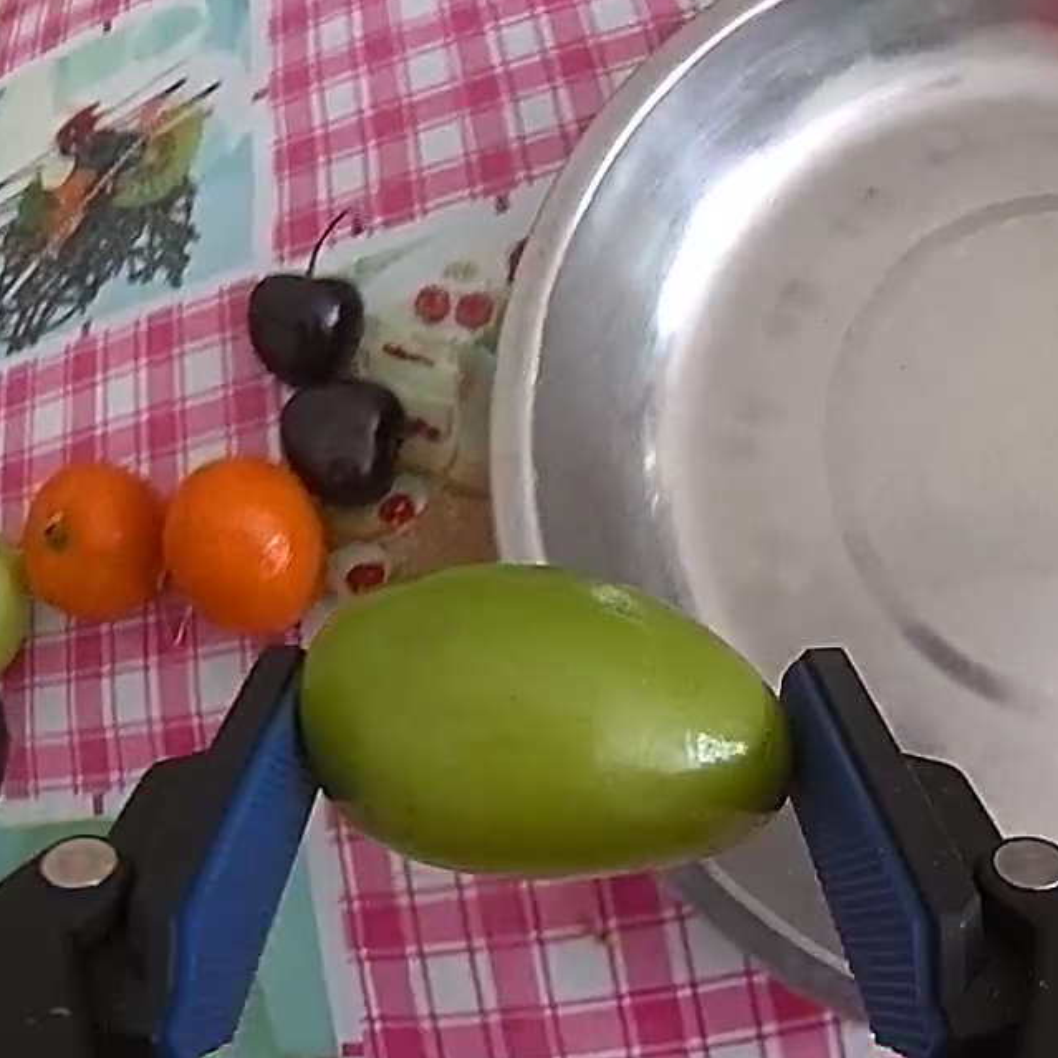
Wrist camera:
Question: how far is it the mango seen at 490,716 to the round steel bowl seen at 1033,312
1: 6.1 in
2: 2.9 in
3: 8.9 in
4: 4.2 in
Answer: 1: 6.1 in

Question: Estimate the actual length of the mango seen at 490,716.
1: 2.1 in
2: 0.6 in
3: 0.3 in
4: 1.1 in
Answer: 1: 2.1 in

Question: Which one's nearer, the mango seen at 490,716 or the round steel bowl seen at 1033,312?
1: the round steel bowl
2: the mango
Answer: 2: the mango

